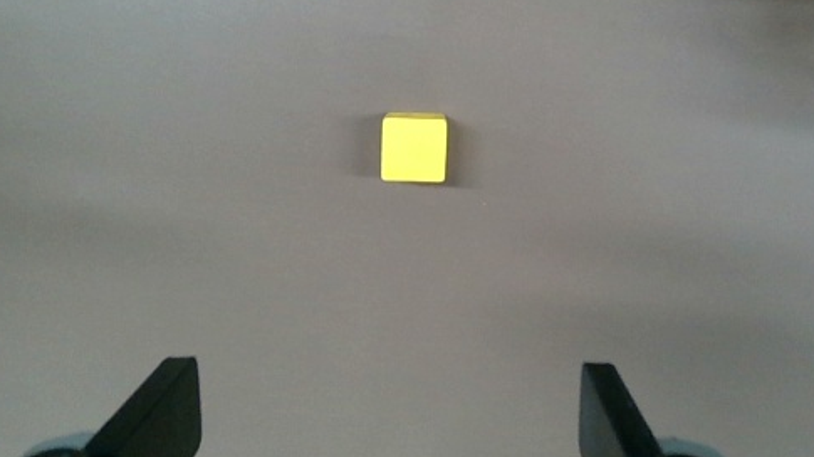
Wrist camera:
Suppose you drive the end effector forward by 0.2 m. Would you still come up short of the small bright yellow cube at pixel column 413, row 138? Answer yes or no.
Yes.

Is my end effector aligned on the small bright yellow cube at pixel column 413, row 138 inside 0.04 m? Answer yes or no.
Yes.

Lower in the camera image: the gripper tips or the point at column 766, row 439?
The point at column 766, row 439.

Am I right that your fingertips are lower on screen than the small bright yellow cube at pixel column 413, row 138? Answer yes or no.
Yes.

